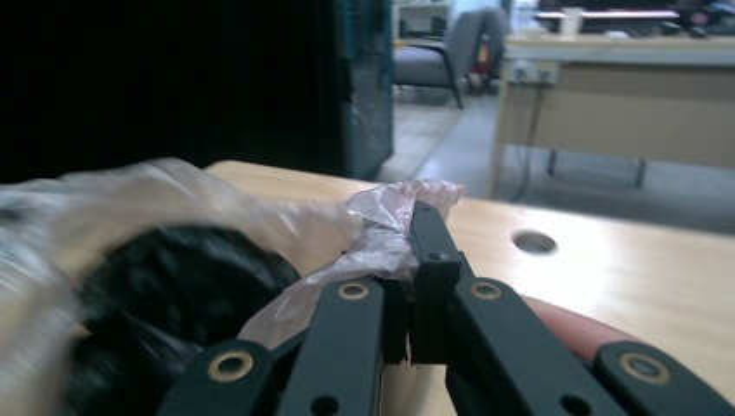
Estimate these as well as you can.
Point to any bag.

(387, 222)

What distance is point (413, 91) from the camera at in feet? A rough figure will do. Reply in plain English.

The range from the camera to point (413, 91) is 13ft.

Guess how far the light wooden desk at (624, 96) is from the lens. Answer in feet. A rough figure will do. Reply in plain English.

The distance between the lens and the light wooden desk at (624, 96) is 4ft.

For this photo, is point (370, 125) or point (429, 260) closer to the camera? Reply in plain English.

Point (370, 125) and point (429, 260) differ in depth, and the closer of them is point (429, 260).

